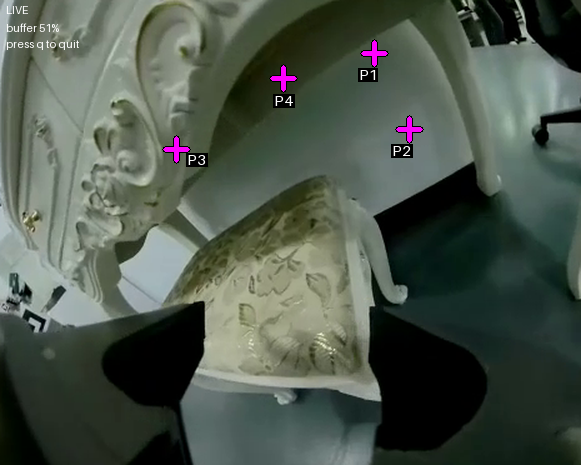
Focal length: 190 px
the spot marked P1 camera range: 0.302 m.
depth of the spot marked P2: 0.403 m.
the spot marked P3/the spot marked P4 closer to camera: The spot marked P3.
